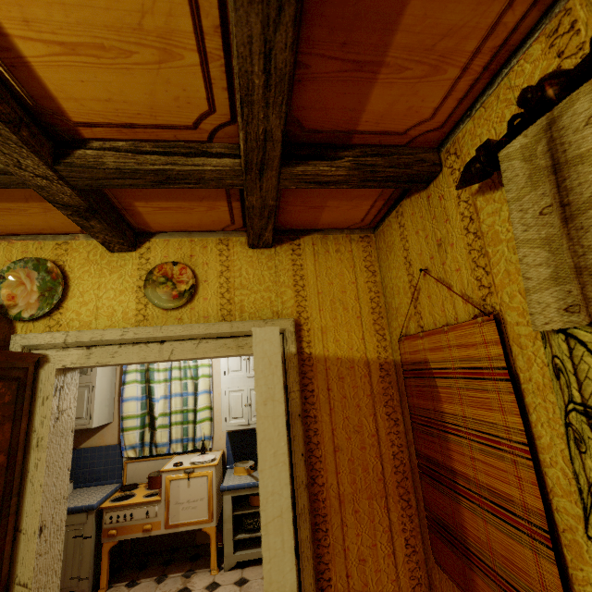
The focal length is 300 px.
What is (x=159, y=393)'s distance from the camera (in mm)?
3934

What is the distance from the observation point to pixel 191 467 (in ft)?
10.8

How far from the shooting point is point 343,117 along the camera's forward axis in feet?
3.70

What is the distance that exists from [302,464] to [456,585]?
824 mm

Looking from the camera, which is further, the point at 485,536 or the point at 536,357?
the point at 485,536

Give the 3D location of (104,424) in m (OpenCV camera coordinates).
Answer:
(-2.37, 1.58, 3.66)

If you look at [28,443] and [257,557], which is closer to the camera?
[28,443]

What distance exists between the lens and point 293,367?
1711mm

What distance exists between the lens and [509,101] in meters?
0.96

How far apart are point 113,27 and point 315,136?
711mm

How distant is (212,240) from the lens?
6.31ft

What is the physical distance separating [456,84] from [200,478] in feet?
12.9

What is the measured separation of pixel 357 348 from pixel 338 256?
2.03 feet

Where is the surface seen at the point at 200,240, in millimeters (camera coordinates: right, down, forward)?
(-618, -356, 1912)

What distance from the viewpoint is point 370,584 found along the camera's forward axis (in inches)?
61.3

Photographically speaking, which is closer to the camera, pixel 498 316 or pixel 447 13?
pixel 447 13

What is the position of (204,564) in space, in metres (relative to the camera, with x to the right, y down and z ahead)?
(-1.01, 2.98, 3.28)

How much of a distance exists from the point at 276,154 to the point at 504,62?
80 centimetres

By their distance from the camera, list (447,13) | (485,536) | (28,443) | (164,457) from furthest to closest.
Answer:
(164,457), (28,443), (485,536), (447,13)

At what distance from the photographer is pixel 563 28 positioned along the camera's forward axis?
0.79m

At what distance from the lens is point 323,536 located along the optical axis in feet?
5.20

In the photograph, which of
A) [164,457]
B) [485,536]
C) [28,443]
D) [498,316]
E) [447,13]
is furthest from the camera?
[164,457]

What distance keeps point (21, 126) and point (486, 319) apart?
1700 millimetres
